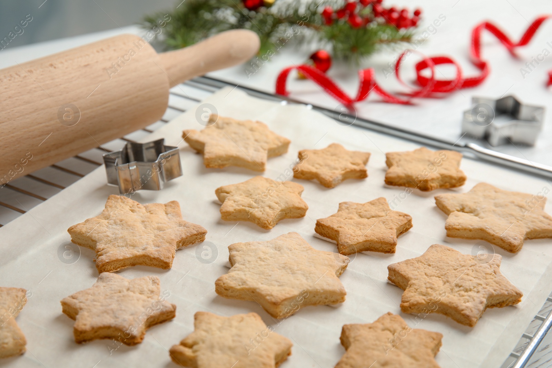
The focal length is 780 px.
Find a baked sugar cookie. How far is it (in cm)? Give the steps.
Pixel: (136, 234)
Endpoints: (71, 237), (206, 230)
Apparent span = √((206 − 71)² + (237 − 230)²) = 135 px
Real span ≈ 7.6 cm
Distance from the camera = focal length × real span ÷ apparent span = 780 × 7.6 ÷ 135 = 43.9 cm
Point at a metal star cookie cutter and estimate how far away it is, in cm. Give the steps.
Pixel: (503, 121)
Endpoints: (463, 117), (542, 123)
Apparent span = √((542 − 463)² + (123 − 117)²) = 79 px
Real span ≈ 5.6 cm
Distance from the camera = focal length × real span ÷ apparent span = 780 × 5.6 ÷ 79 = 55.3 cm
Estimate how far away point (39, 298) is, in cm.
40.7
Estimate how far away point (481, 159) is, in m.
0.52
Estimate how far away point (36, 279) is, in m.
0.42
